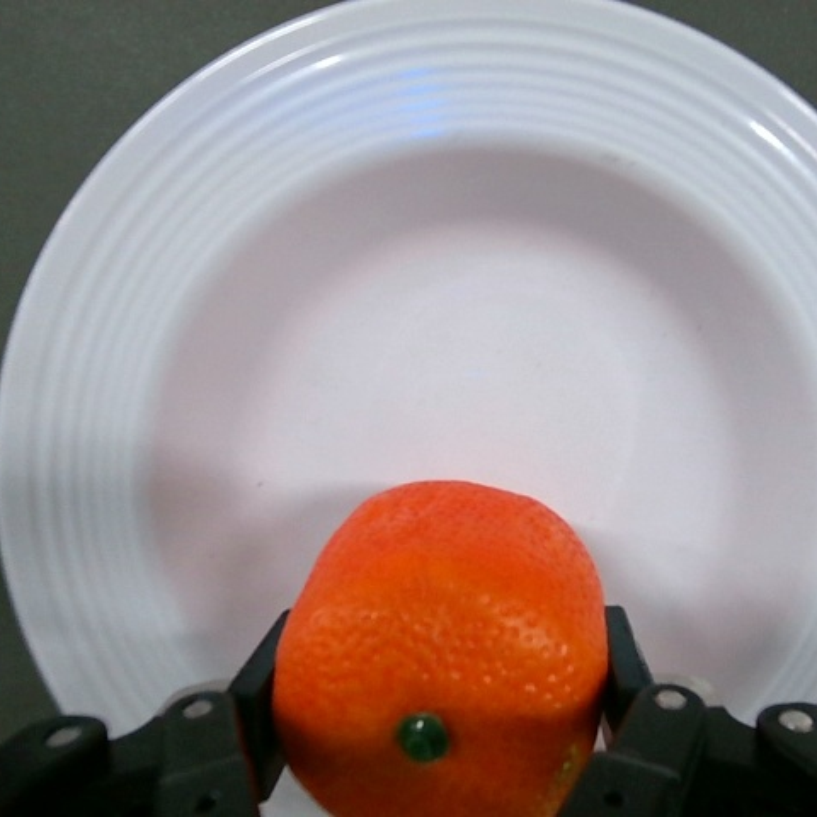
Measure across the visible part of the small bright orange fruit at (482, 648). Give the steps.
Real span ≈ 5.8 cm
Edges: (279, 648), (606, 648)
Span in the image = 606 − 279 = 327 px
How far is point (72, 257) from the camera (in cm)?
14.3
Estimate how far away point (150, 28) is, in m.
0.172
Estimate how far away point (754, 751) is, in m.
0.105
